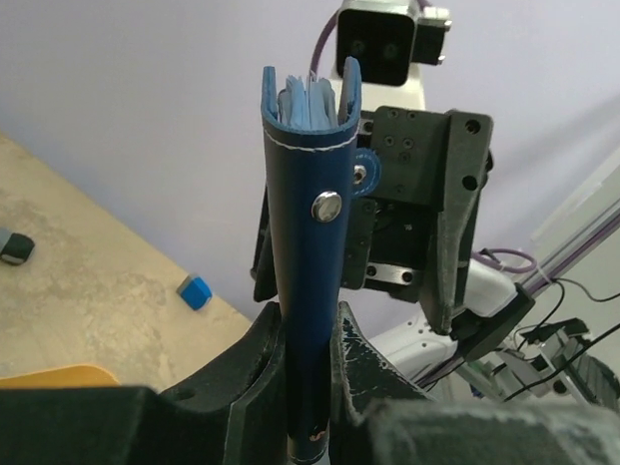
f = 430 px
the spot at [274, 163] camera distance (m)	0.082
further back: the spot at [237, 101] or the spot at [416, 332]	spot at [237, 101]
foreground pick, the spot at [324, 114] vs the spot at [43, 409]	spot at [43, 409]
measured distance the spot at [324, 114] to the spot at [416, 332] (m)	0.491
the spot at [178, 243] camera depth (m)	0.812
